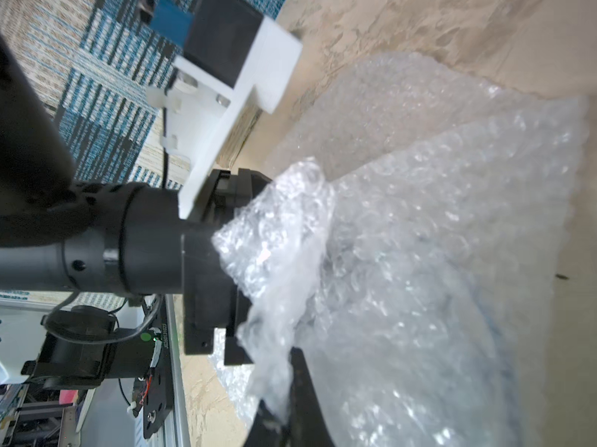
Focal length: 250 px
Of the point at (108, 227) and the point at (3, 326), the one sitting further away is the point at (3, 326).
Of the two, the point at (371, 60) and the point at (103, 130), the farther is the point at (103, 130).
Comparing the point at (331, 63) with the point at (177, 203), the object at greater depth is the point at (331, 63).
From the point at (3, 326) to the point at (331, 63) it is 46.3 cm.
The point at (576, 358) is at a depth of 10.5 cm.
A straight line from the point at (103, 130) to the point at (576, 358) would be 67.2 cm long.
